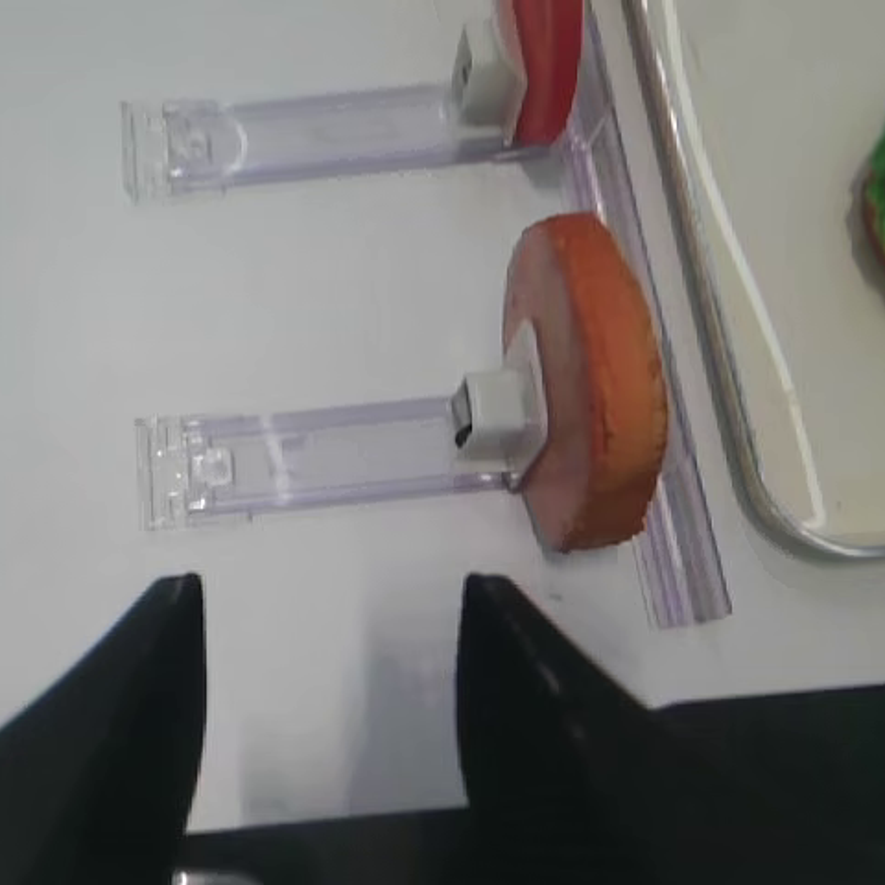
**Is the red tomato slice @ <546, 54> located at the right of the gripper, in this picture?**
yes

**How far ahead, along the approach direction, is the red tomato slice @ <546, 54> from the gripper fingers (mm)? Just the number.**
205

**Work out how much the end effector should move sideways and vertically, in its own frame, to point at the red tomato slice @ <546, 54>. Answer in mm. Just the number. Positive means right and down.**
[71, -68]

